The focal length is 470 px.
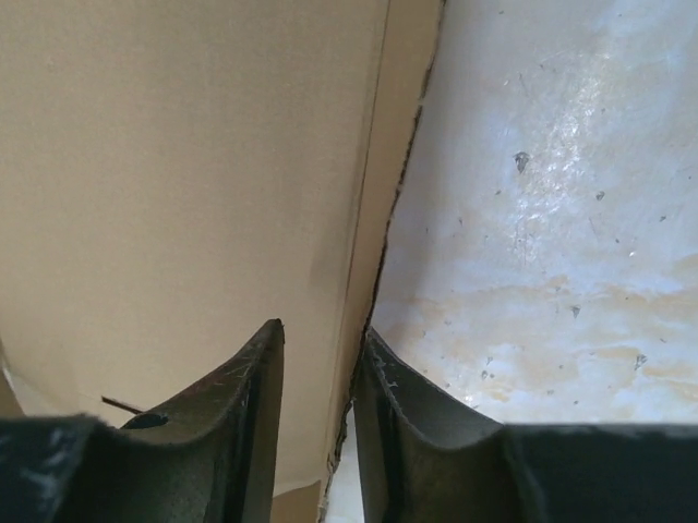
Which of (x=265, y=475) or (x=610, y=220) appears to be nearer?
(x=265, y=475)

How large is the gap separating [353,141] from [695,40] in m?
0.091

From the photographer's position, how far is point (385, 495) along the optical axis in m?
0.072

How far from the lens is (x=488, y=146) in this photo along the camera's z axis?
5.68 inches

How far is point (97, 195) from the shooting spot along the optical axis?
0.598 ft

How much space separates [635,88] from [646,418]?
0.394ft

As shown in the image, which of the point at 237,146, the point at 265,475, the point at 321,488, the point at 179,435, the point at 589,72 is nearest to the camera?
the point at 179,435

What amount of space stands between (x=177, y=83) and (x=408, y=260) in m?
0.097

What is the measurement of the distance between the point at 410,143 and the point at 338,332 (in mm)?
76

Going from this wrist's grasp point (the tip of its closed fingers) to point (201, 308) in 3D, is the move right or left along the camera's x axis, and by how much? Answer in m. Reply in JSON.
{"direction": "left", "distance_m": 0.052}

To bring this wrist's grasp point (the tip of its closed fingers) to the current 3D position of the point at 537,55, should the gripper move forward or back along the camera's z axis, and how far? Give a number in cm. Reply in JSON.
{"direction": "back", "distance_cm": 1.8}

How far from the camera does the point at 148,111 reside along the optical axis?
0.518 ft

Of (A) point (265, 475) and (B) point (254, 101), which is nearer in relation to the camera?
(A) point (265, 475)

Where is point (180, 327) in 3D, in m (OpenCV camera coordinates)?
(-0.074, 0.029, 0.204)

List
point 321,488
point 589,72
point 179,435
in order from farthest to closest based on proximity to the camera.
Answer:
1. point 321,488
2. point 589,72
3. point 179,435

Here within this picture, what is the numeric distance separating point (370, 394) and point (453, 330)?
0.294 feet

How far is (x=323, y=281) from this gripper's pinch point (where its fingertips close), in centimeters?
2.8

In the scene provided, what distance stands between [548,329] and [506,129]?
0.073m

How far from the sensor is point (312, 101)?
0.142m

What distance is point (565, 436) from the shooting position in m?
0.034

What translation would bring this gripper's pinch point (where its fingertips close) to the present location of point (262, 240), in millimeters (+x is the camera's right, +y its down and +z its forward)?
(-21, -29, 22)

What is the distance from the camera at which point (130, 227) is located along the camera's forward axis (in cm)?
18.5

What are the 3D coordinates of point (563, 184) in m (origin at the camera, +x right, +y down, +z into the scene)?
(0.065, -0.023, 0.145)

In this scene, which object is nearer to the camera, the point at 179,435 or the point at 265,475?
the point at 179,435

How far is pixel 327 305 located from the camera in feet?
0.582

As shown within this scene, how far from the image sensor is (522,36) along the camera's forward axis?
0.425ft

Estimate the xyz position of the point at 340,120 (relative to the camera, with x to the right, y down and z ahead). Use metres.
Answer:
(-0.003, -0.043, 0.142)
